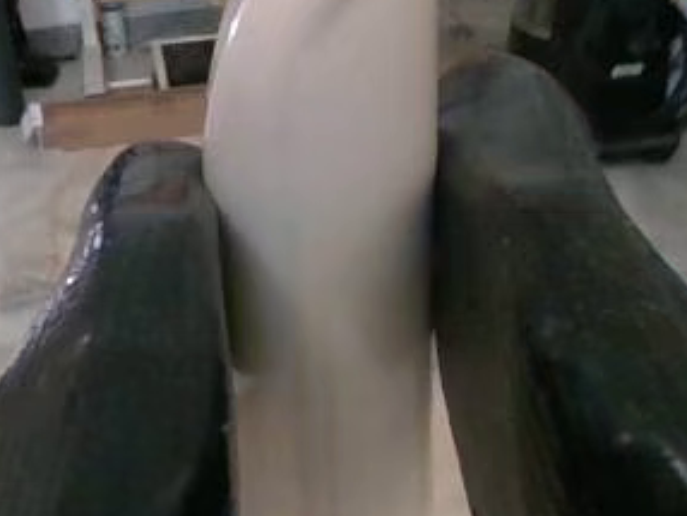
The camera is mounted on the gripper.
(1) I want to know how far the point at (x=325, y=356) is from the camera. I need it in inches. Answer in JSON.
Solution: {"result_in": 3.5}
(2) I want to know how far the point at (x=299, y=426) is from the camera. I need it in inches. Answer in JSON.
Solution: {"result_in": 3.7}
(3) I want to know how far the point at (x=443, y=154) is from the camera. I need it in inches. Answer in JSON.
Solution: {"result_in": 3.4}
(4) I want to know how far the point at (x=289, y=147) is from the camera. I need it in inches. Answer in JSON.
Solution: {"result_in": 3.1}
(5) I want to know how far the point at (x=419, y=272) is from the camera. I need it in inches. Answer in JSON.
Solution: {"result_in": 3.5}
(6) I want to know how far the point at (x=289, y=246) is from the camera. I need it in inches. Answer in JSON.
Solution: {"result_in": 3.3}
